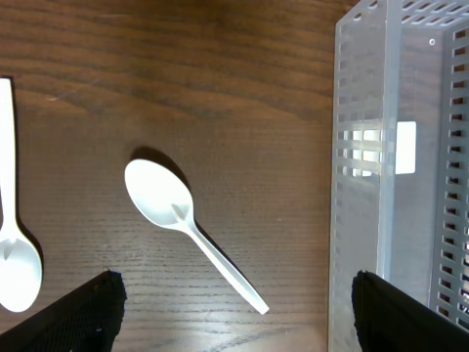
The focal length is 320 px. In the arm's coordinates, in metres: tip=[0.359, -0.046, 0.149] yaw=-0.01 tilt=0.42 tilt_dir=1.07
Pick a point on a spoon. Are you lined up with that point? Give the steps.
Spoon: pixel (159, 194)
Where the gripper would land: (193, 202)
Error right in the picture ≈ -0.025 m
Error up in the picture ≈ 0.007 m
Picture right, in the arm's axes = (cos(yaw), sin(yaw)) = (cos(-0.01), sin(-0.01)) = (1.000, -0.010)
Picture up, in the arm's axes = (-sin(yaw), cos(yaw)) = (0.010, 1.000)
Move = error right * picture right + error up * picture up = -0.025 * (1.000, -0.010) + 0.007 * (0.010, 1.000) = (-0.025, 0.007) m
Target = tip + move = (0.359, -0.046) + (-0.025, 0.007) = (0.334, -0.039) m
Distance to move = sqrt((-0.025)^2 + 0.007^2) = 0.026 m
Lined up (within 0.02 m)? 0.026 >= 0.02, so no
